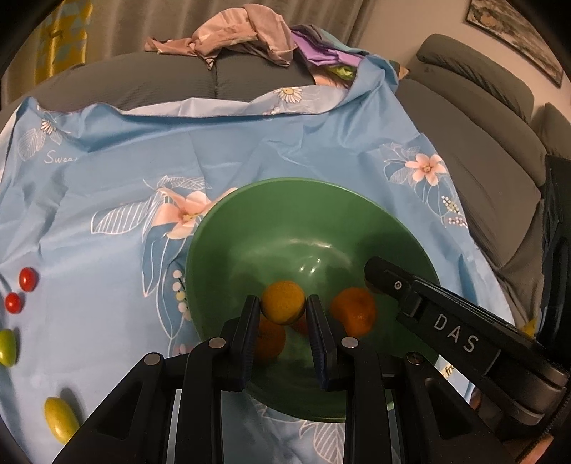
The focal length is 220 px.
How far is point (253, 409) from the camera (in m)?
0.133
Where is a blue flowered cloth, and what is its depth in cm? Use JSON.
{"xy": [106, 186], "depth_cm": 24.1}
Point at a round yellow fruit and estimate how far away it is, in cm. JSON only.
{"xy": [283, 302], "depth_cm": 11.2}
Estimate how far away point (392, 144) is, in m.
0.513
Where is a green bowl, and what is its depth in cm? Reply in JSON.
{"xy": [228, 228], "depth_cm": 18.1}
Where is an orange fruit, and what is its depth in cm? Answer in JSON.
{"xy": [353, 310], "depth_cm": 17.2}
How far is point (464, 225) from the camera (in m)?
0.374
